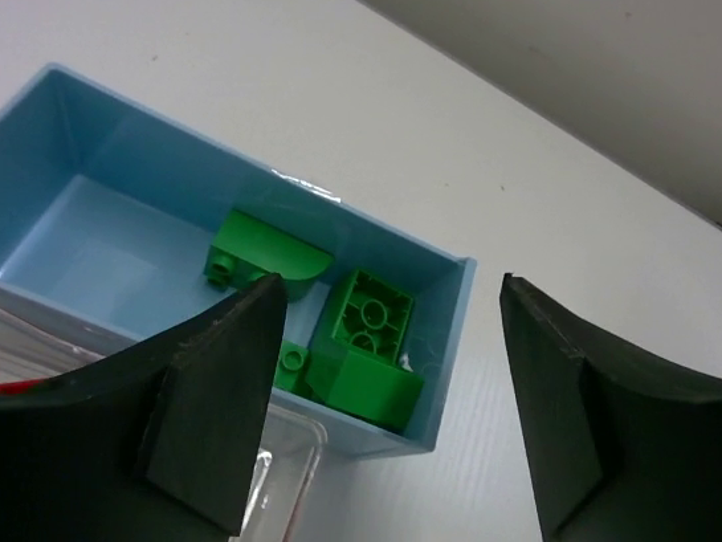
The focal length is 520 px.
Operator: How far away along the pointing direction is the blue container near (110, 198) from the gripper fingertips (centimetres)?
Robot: 7.6 cm
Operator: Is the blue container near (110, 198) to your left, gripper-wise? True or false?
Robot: true
